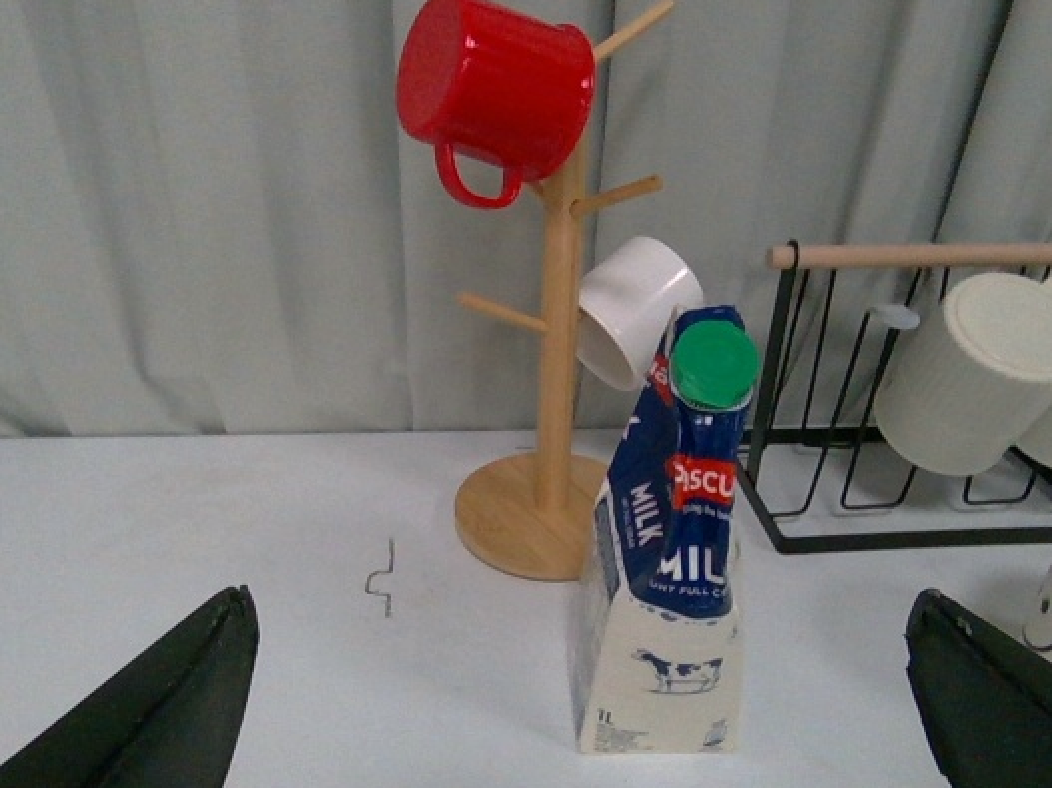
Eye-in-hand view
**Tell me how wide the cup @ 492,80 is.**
8.9 cm.

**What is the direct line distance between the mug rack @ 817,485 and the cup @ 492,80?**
37.0 cm.

